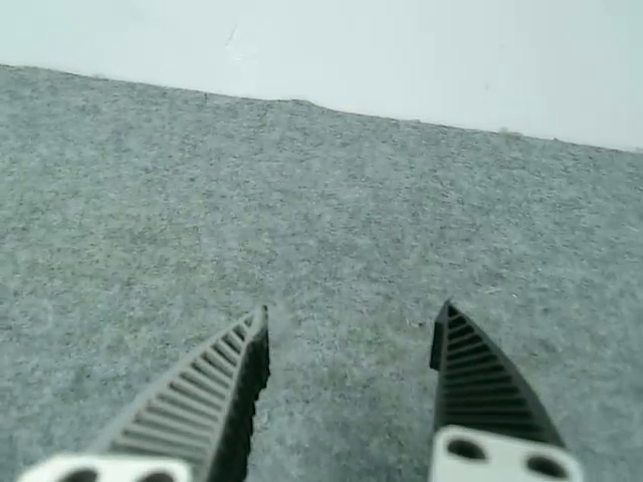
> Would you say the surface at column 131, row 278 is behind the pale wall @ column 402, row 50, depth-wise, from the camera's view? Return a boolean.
false
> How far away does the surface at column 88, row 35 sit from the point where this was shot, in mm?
about 400 mm
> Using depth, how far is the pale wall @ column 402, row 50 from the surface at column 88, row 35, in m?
about 0.273 m
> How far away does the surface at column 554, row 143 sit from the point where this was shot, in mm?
about 384 mm
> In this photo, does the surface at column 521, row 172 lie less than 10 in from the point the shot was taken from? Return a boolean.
false
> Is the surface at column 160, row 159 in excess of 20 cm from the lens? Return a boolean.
true
